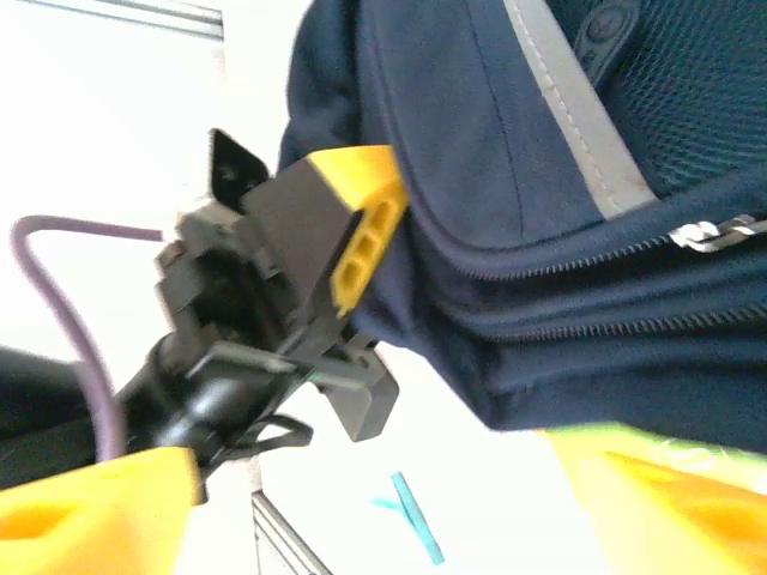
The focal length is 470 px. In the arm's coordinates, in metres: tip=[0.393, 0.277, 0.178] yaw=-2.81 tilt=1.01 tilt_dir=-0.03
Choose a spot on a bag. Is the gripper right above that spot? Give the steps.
Bag: pixel (573, 266)
Going straight down, the gripper lands at: (736, 347)
Offset right in the picture ≈ -0.001 m
Offset up in the picture ≈ 0.037 m
Picture right, in the arm's axes = (cos(yaw), sin(yaw)) = (cos(-2.81), sin(-2.81)) = (-0.946, -0.326)
Picture up, in the arm's axes = (-sin(yaw), cos(yaw)) = (0.326, -0.946)
Move = offset right × picture right + offset up × picture up = -0.001 × (-0.946, -0.326) + 0.037 × (0.326, -0.946) = (0.013, -0.035) m
Target = tip + move = (0.393, 0.277) + (0.013, -0.035) = (0.406, 0.242) m
Length of the move = √(0.013² + (-0.035)²) = 0.037 m
Lined up (within 0.02 m)? 0.037 ≥ 0.02, so no
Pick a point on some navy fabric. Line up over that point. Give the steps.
Navy fabric: pixel (472, 209)
Going straight down, the gripper lands at: (736, 347)
Offset right in the picture ≈ -0.029 m
Offset up in the picture ≈ 0.052 m
Picture right, in the arm's axes = (cos(yaw), sin(yaw)) = (cos(-2.81), sin(-2.81)) = (-0.946, -0.326)
Picture up, in the arm's axes = (-sin(yaw), cos(yaw)) = (0.326, -0.946)
Move = offset right × picture right + offset up × picture up = -0.029 × (-0.946, -0.326) + 0.052 × (0.326, -0.946) = (0.044, -0.040) m
Target = tip + move = (0.393, 0.277) + (0.044, -0.040) = (0.437, 0.237) m
Length of the move = √(0.044² + (-0.040)²) = 0.059 m
Lined up before the move (within 0.02 m)? 0.059 ≥ 0.02, so no
